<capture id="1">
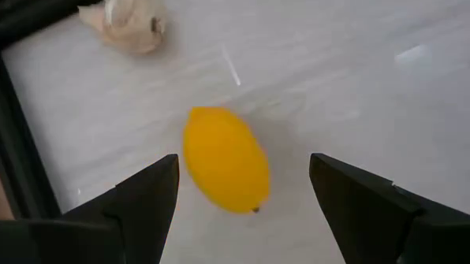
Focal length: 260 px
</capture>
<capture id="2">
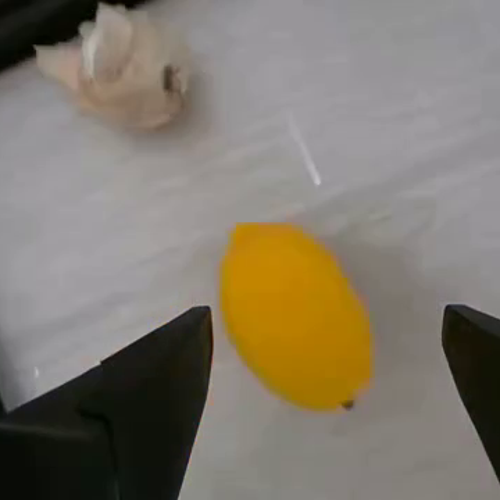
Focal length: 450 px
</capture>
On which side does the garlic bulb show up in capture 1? left
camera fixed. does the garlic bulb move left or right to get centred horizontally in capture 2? right
